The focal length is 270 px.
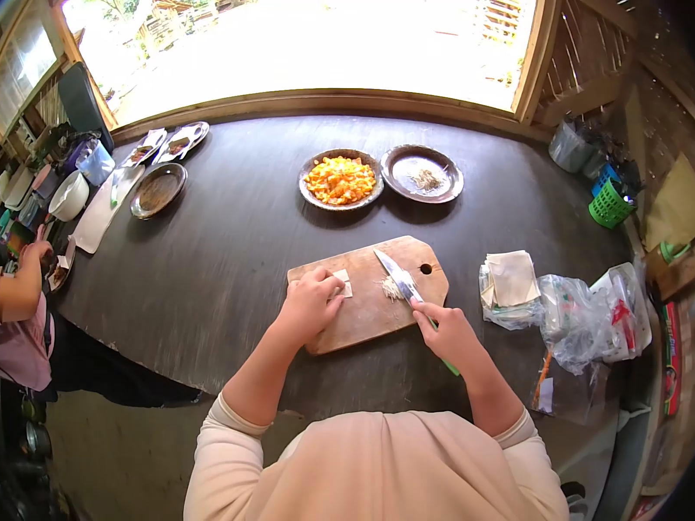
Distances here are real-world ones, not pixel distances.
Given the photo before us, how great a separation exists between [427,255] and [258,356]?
337 mm

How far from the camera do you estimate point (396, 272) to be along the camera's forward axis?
462mm

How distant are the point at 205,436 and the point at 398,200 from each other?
21.95 inches

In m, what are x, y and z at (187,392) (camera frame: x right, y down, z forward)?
(-0.904, 0.763, 1.202)

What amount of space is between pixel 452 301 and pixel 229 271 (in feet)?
1.397

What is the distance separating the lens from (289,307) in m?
0.368

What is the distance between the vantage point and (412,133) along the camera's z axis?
66.6 centimetres

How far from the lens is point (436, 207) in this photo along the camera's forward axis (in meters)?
0.536

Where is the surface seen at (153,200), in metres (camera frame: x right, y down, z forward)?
(-0.521, -0.161, 0.575)

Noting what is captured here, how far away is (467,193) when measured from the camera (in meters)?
0.563

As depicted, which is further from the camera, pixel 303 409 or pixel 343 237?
pixel 343 237

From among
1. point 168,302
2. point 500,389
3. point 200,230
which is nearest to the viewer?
point 500,389

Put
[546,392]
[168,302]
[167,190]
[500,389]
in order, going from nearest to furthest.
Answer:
[500,389] < [546,392] < [168,302] < [167,190]

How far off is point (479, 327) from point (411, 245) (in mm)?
199

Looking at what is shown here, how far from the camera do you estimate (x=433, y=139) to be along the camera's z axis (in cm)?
66.0

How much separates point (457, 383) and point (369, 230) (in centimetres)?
33.0

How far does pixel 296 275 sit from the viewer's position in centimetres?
46.3

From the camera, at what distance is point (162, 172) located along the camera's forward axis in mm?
605

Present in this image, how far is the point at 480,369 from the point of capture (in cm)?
32.5

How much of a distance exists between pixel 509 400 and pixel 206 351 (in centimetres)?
51.1

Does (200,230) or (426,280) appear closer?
(426,280)

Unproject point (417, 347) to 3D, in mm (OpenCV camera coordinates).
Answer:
(115, 142, 415)

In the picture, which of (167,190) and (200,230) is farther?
(167,190)
